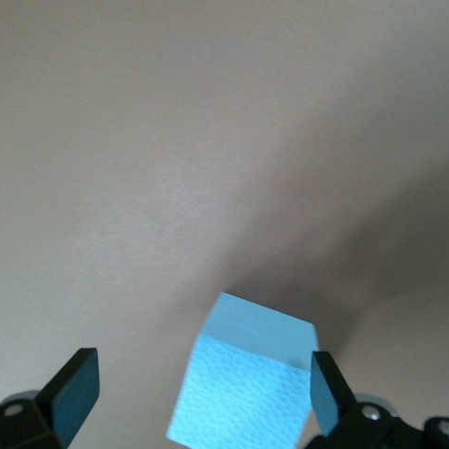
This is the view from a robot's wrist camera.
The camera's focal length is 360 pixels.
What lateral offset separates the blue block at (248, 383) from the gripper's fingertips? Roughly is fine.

Should be 2 centimeters right.

